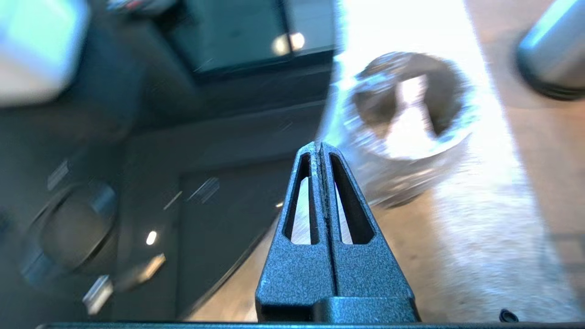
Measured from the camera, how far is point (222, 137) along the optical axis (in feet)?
1.251

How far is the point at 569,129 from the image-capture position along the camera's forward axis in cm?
99.5

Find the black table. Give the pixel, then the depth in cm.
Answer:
(219, 137), 38.1 cm
